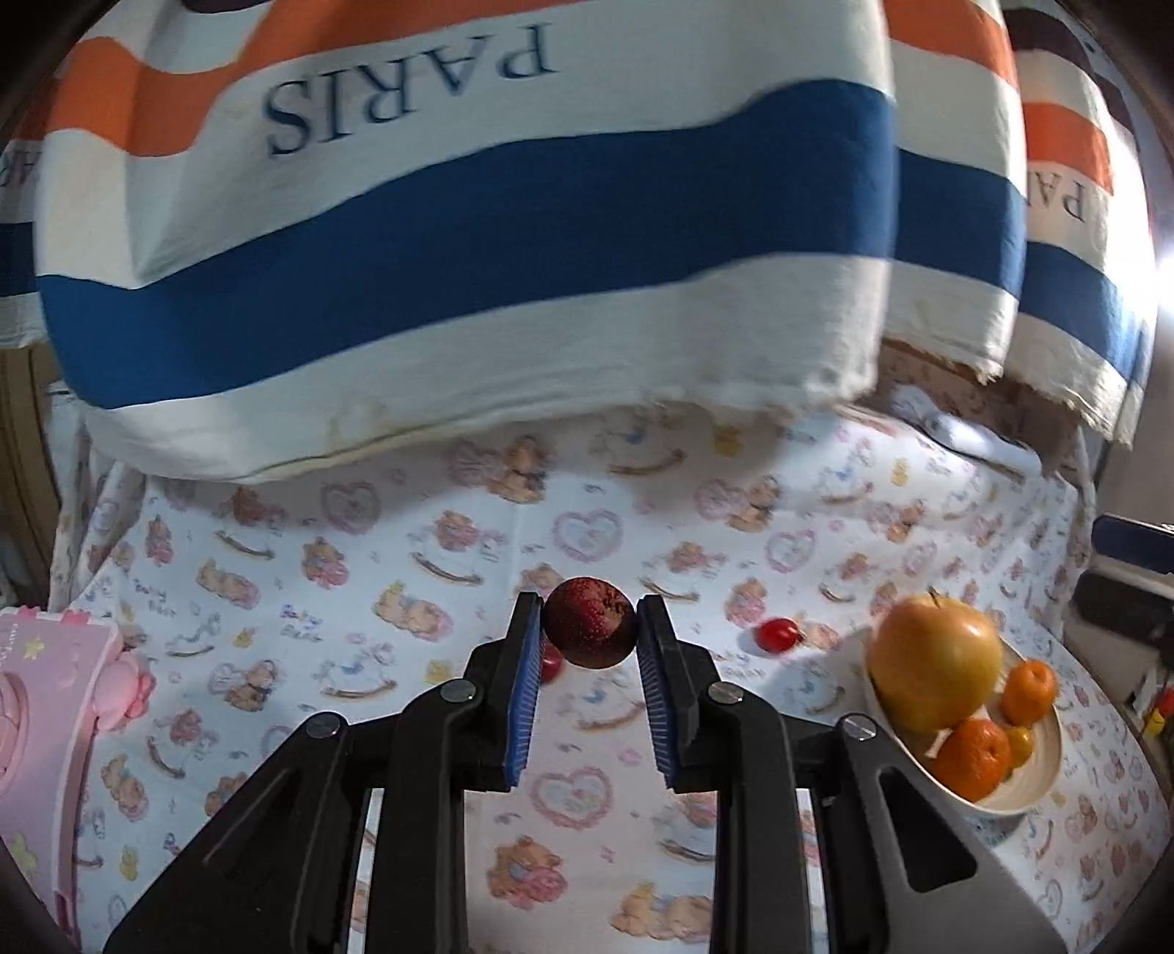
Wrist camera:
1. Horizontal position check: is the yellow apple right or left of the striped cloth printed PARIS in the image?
right
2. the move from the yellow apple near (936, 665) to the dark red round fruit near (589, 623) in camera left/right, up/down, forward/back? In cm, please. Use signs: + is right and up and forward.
[-17.6, 5.5, -5.2]
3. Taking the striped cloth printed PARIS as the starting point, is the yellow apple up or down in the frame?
down
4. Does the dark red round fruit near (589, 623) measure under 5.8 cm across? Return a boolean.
true
